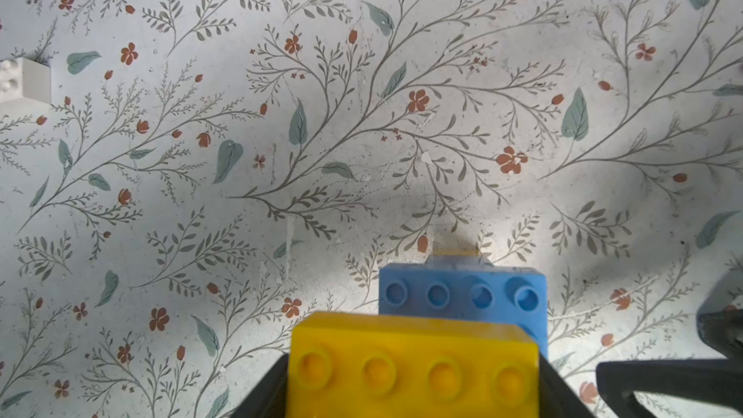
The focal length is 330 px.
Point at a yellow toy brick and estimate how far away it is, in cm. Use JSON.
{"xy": [414, 395], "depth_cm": 7.5}
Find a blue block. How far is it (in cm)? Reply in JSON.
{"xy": [498, 300], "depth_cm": 11.9}
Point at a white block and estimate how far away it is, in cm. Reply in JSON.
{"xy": [23, 83], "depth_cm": 25.8}
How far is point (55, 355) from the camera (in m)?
0.25
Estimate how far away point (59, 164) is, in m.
0.27
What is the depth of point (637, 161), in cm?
21.2
